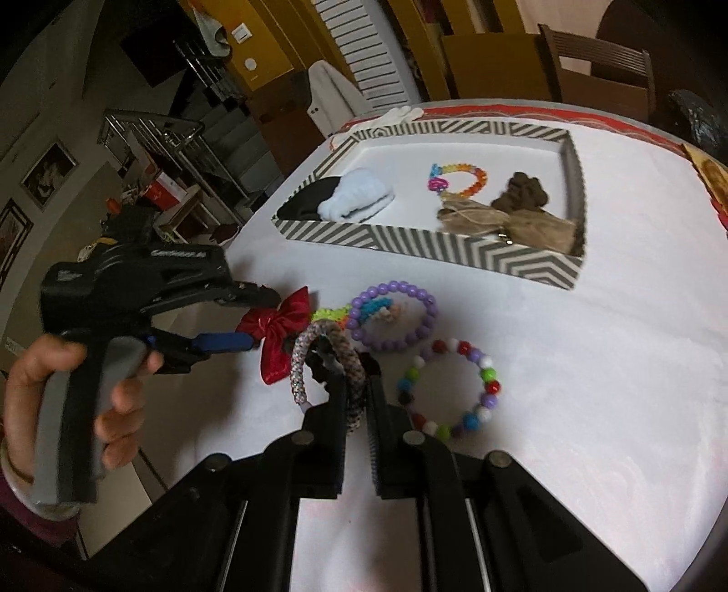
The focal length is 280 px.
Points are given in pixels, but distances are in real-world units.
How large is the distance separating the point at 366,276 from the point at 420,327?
0.261 ft

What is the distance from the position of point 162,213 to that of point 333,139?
2.884 metres

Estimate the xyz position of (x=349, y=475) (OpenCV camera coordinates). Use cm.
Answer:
(-0.1, 11.1, 16.6)

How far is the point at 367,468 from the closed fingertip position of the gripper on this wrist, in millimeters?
76

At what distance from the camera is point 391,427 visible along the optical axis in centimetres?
8.4

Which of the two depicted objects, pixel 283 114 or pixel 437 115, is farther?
pixel 283 114

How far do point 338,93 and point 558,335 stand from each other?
1030 millimetres

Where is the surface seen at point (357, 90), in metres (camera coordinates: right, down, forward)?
(0.021, -0.833, 0.807)

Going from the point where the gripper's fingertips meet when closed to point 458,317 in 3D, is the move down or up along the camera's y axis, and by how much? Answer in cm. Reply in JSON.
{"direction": "up", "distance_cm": 3.2}

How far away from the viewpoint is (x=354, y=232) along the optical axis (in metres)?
0.255

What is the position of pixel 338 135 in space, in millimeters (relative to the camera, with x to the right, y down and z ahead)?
(-28, -368, 498)

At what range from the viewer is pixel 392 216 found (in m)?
0.285

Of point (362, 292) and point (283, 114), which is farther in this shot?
point (283, 114)

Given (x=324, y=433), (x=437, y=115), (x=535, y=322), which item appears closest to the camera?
(x=324, y=433)

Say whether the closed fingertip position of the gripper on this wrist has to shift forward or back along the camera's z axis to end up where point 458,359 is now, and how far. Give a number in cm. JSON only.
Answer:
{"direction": "forward", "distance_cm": 5.0}

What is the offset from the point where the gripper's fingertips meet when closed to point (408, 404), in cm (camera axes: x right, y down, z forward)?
(3.7, 2.5, 4.7)

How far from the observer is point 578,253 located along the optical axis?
14.1cm

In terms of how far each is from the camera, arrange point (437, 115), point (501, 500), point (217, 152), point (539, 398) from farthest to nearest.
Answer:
point (217, 152) > point (437, 115) > point (539, 398) > point (501, 500)

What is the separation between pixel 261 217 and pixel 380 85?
0.889 m

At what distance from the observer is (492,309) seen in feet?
0.614

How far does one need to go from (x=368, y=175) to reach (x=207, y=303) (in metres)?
0.272

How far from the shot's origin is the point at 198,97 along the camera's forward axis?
2403 mm

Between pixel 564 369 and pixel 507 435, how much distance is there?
0.194 ft

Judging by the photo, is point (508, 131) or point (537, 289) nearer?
point (537, 289)

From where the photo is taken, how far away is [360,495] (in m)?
0.155

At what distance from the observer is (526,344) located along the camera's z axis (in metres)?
0.163

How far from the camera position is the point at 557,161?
0.753 feet
